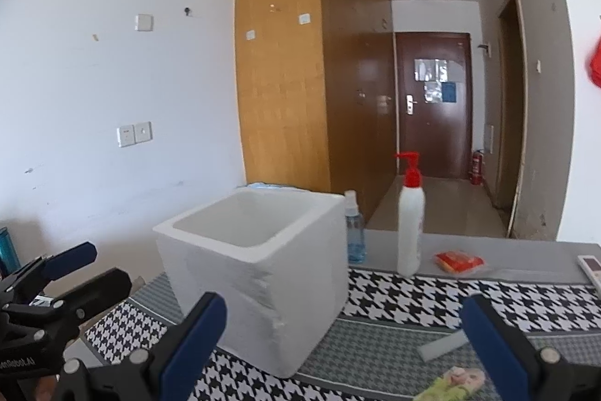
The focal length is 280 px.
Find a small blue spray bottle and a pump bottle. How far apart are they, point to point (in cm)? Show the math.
Small blue spray bottle: pixel (355, 232), depth ≈ 49.6 cm
Pump bottle: pixel (410, 232), depth ≈ 42.5 cm
Offset across the image ≈ 8.2 cm
Depth offset = 49.6 - 42.5 = 7.1 cm
Straight-line distance = sqrt(offset across the image^2 + depth offset^2) = sqrt(8.2^2 + 7.1^2) = 10.8 cm
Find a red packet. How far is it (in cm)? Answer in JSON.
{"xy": [458, 261], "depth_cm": 44.2}
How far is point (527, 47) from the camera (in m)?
1.42
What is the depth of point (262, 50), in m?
1.39
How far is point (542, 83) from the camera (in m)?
1.27
